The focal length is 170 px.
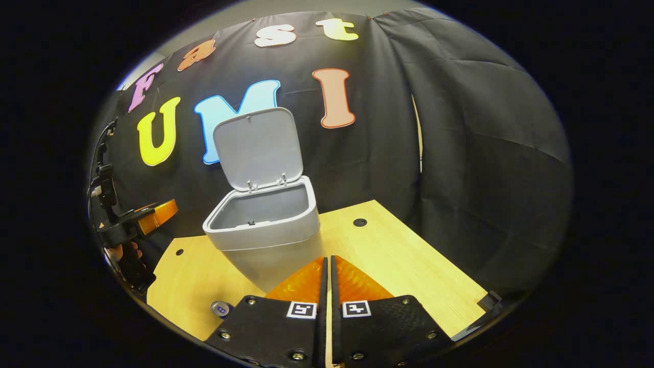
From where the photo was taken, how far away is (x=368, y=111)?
0.61 metres

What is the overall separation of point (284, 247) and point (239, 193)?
209 mm

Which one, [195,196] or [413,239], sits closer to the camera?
[413,239]

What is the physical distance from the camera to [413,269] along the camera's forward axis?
13.61 inches

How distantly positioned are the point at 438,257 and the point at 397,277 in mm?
146

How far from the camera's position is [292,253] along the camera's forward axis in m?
0.23

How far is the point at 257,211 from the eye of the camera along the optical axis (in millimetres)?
385

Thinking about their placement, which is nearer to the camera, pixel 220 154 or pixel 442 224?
pixel 220 154

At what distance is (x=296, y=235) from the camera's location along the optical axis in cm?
21.9

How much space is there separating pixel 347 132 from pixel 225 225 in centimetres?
56.7

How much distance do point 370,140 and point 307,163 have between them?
11.76 inches

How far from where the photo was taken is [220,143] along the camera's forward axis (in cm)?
28.4

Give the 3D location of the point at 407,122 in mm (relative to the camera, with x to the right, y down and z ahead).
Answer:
(348, -330, 601)

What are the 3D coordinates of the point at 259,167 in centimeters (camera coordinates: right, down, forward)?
(-15.1, -5.6, 33.9)

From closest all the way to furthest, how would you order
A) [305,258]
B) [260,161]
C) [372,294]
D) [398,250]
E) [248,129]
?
1. [372,294]
2. [305,258]
3. [248,129]
4. [260,161]
5. [398,250]

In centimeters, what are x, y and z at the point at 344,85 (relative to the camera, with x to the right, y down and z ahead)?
(6.8, -47.7, 53.6)

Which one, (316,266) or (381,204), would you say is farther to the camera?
(381,204)

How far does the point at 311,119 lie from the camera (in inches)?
21.88

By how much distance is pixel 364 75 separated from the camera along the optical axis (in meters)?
0.54

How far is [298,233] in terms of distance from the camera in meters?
0.22

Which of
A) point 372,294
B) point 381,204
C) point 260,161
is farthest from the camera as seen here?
point 381,204

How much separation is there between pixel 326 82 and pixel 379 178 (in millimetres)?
534

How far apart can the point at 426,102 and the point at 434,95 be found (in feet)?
0.18
